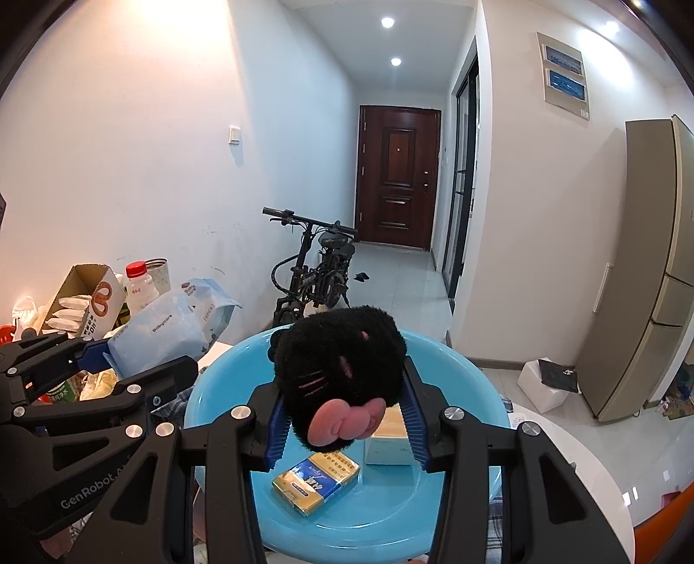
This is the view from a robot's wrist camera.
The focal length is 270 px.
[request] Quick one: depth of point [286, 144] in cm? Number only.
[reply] 159.6
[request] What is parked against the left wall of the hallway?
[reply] A black bike
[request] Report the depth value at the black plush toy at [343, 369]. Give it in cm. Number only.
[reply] 8.8
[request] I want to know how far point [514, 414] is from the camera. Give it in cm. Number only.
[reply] 31.5
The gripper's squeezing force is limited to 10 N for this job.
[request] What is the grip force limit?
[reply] The grip force limit is 10 N.
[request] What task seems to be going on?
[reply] The gripper seems to be moving a plush toy into or out of a blue basin.
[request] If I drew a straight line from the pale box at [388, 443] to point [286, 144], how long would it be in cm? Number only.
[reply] 184.6
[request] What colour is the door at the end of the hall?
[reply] The door is dark reddish brown.
